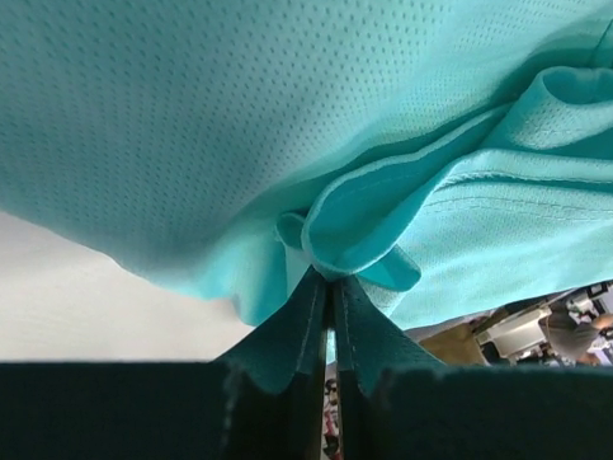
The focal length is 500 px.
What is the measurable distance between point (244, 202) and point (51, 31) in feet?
0.180

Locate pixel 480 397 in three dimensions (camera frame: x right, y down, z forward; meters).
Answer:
(0.011, 0.010, 0.030)

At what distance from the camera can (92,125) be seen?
8.3cm

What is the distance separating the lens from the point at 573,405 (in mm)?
30

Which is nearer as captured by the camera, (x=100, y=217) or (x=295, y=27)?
(x=295, y=27)

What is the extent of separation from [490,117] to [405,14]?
0.234 ft

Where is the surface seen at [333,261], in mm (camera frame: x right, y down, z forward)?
(7, 9, 135)

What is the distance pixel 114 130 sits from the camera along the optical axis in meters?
0.085

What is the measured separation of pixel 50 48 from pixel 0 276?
0.085 metres

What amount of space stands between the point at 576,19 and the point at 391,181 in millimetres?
61

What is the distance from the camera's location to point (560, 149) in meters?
0.139

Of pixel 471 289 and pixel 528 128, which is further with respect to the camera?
pixel 471 289

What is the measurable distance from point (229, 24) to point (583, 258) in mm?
194

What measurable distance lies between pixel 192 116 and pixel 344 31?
0.030 meters

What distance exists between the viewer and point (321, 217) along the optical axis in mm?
139

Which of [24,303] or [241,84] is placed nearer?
[241,84]

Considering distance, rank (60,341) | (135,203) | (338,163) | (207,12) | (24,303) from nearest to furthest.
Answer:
(207,12), (135,203), (338,163), (24,303), (60,341)

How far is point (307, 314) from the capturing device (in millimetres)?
100

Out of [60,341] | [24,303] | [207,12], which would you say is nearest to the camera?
[207,12]

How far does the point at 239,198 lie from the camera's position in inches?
4.35

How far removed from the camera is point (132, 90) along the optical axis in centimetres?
7.9

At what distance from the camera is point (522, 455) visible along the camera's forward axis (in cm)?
2.8

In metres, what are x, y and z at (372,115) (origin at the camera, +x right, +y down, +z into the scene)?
(0.013, -0.023, 0.100)
